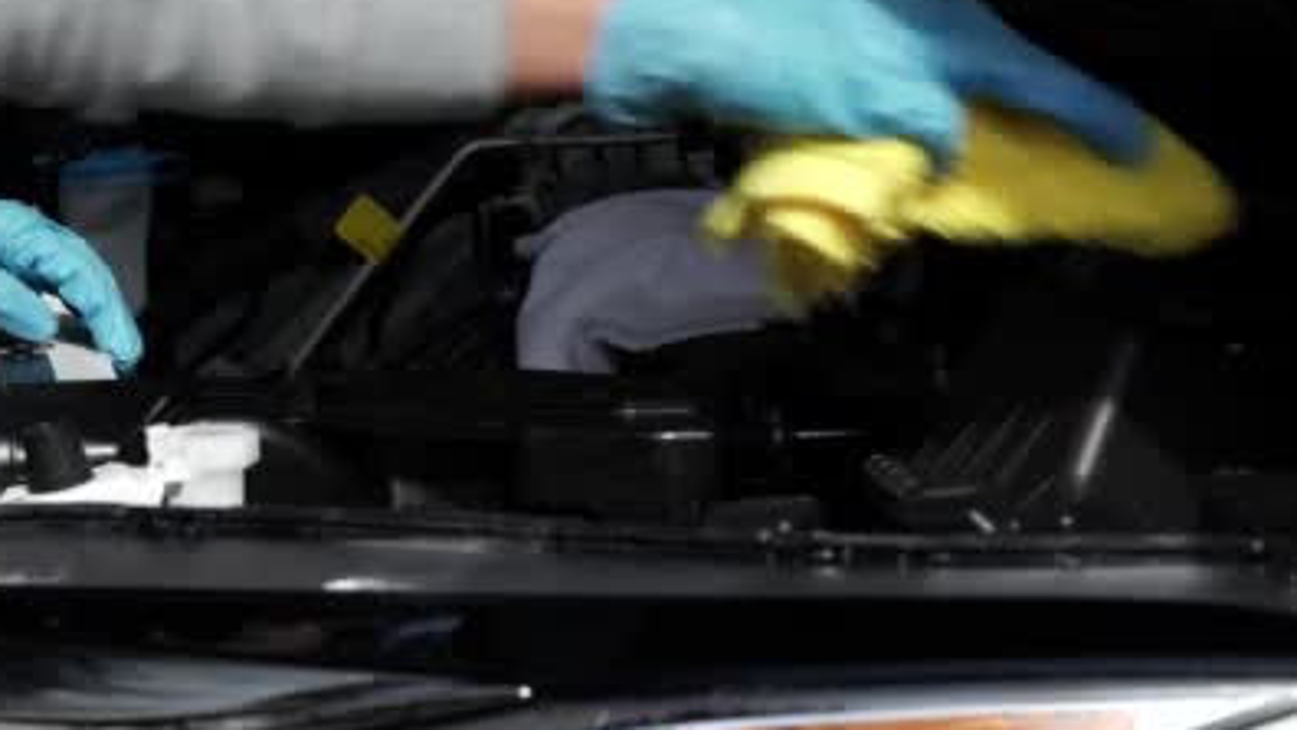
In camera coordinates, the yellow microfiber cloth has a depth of 1.33m.
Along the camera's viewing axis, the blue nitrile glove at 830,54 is 1.31m out.
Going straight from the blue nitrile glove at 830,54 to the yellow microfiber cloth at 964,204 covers 0.08m.
